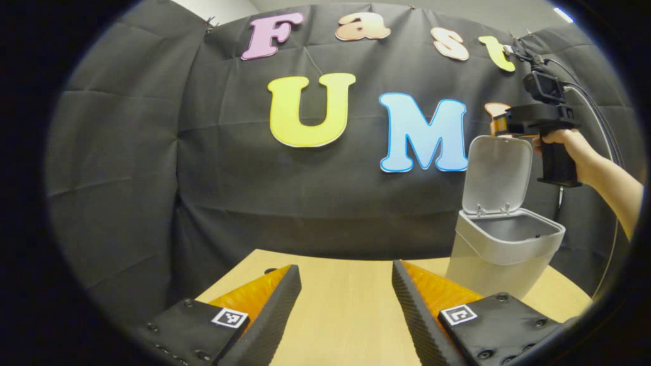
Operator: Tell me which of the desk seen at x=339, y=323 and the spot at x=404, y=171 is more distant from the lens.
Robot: spot at x=404, y=171
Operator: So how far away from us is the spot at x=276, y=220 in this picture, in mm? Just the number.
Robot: 811
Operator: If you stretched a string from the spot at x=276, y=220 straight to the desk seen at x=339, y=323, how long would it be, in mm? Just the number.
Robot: 526
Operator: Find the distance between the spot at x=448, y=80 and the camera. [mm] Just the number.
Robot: 615
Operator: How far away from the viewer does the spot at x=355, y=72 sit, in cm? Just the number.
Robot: 68.9
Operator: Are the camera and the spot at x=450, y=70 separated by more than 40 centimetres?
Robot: yep
